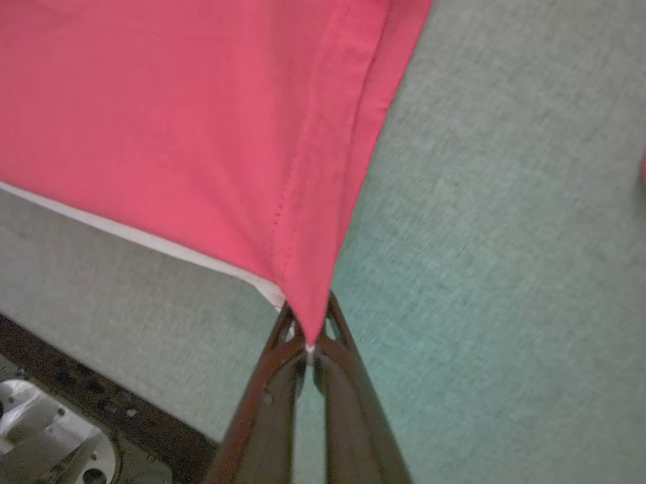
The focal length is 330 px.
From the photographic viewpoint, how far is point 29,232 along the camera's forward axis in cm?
15.2

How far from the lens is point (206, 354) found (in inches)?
5.79

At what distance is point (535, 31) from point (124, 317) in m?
0.209

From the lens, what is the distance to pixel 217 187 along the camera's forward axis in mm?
134

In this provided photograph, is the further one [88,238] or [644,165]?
[88,238]

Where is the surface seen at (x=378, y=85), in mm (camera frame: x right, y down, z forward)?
(21, -59, 130)

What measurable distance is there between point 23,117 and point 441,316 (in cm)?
20.2

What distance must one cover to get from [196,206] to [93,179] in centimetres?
4.8

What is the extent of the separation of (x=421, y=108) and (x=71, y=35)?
153 millimetres

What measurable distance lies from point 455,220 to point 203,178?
0.101m

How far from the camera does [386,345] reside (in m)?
0.136

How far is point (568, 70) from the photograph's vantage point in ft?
0.423

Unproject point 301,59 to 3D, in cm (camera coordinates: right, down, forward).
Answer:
(-0.9, -6.9, 13.1)

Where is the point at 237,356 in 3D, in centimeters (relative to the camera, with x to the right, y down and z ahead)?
(-3.9, 5.2, 14.5)

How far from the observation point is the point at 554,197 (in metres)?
0.129

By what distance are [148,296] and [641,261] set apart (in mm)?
203

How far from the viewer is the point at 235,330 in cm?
14.3

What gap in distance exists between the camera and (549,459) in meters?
0.133

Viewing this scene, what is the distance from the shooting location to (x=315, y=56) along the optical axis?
129 millimetres
